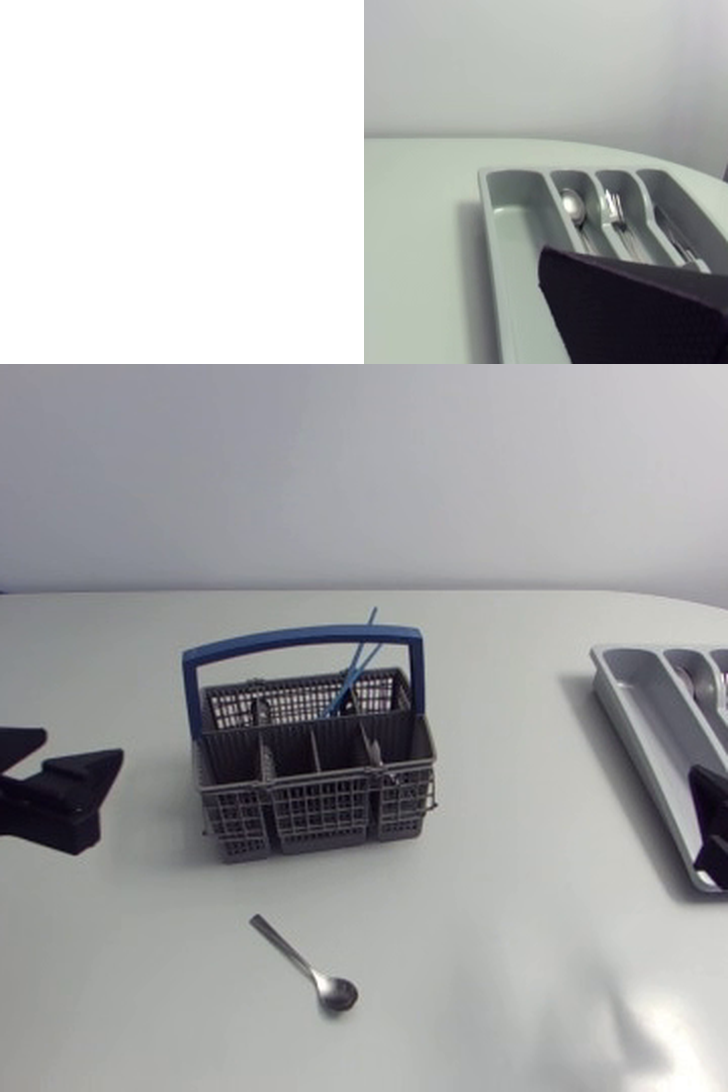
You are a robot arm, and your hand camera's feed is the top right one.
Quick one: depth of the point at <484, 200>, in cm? 42.0 centimeters, roughly.
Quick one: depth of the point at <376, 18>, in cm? 61.3 centimeters, roughly.
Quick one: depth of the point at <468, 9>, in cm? 65.2 centimeters, roughly.
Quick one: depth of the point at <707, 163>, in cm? 94.7 centimeters, roughly.
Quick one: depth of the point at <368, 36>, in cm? 62.3 centimeters, roughly.
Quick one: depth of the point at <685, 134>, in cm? 89.6 centimeters, roughly.
